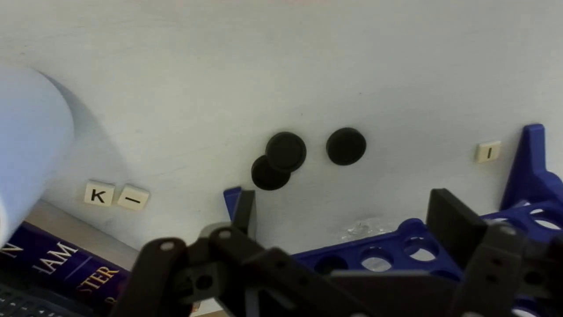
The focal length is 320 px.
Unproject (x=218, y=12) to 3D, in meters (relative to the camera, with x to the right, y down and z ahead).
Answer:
(-0.037, -0.086, 0.187)

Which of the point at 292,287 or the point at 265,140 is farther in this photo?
the point at 265,140

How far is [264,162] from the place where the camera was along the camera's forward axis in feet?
0.817

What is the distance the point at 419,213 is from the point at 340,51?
7.39 inches

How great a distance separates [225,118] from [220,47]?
4.9cm

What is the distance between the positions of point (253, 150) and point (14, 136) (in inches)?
5.49

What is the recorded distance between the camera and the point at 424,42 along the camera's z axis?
0.220 metres

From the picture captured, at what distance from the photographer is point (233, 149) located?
0.241m

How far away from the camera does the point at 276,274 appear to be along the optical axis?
0.086 meters

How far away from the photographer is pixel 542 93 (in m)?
0.258

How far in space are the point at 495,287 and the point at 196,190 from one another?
0.213 m

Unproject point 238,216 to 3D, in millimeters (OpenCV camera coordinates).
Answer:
(-18, 22, 128)

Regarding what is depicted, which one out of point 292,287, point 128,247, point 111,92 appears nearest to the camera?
point 292,287

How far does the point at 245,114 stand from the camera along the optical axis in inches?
8.94

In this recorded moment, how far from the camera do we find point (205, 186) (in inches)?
10.05

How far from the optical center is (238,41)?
0.650ft

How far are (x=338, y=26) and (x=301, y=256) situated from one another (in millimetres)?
170

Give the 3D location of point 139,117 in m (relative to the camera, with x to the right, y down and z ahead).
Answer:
(-0.095, -0.029, 0.214)

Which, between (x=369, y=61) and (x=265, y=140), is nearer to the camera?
(x=369, y=61)

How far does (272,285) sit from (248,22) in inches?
6.29

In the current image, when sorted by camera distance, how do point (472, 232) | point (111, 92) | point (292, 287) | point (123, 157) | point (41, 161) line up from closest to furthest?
point (292, 287), point (472, 232), point (41, 161), point (111, 92), point (123, 157)

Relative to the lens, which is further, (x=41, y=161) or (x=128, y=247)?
(x=128, y=247)

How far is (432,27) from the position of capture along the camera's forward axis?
8.44 inches
